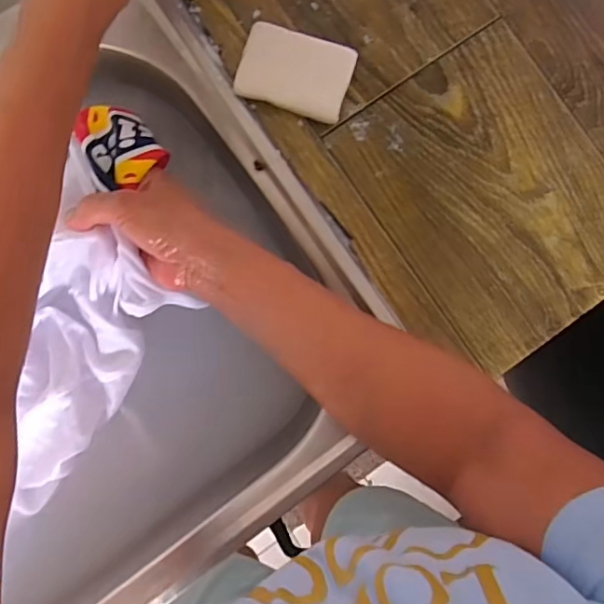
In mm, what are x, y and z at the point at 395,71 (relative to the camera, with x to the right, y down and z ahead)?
(71, -175, 380)

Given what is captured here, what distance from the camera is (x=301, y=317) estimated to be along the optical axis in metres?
0.335

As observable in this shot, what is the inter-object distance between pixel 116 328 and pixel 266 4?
26.8cm

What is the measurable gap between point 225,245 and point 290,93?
12.4cm

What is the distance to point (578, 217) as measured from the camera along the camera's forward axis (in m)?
0.396

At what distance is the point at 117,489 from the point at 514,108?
43.0 cm

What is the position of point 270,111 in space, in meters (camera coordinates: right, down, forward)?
(-0.023, -0.140, 0.368)

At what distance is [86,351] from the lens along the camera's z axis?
405 mm

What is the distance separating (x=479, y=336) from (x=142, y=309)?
24.7cm

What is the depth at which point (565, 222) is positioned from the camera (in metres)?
0.395

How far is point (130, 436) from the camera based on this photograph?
0.433 meters

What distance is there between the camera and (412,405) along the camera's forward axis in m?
0.319

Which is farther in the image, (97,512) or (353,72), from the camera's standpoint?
(97,512)

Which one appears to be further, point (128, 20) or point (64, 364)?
point (64, 364)

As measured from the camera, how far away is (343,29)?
375 mm

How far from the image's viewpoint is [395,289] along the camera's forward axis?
382 millimetres

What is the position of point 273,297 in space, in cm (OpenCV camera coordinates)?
(-1.8, -0.4, 33.7)

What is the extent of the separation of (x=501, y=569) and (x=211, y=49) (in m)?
0.356

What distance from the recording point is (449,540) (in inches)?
10.51

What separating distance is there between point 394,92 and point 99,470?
1.223ft

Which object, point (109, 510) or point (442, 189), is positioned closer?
point (442, 189)
